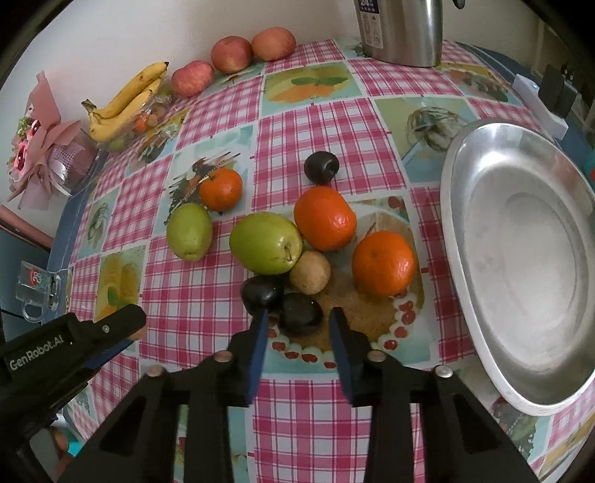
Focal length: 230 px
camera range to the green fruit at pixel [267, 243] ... 12.6 centimetres
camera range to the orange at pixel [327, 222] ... 12.4 centimetres
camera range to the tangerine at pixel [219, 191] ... 16.5 centimetres
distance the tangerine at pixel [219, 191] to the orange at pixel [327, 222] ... 9.2 centimetres
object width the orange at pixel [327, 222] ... 3.2 centimetres
